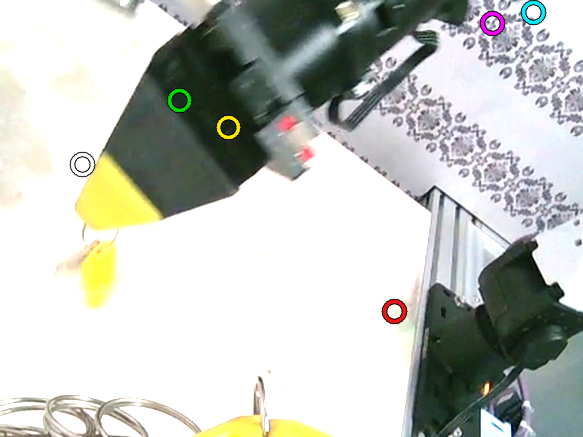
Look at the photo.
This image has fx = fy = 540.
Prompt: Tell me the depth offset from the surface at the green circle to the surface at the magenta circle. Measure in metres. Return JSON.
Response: {"estimate_m": 0.450}

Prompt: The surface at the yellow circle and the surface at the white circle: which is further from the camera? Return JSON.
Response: {"estimate": "surface at the white circle"}

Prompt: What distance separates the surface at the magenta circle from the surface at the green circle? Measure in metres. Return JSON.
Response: {"estimate_m": 0.563}

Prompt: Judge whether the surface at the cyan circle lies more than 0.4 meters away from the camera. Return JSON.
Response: {"estimate": true}

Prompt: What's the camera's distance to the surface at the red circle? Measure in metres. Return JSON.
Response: {"estimate_m": 0.551}

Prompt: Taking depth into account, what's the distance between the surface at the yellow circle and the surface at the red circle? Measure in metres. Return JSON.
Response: {"estimate_m": 0.381}

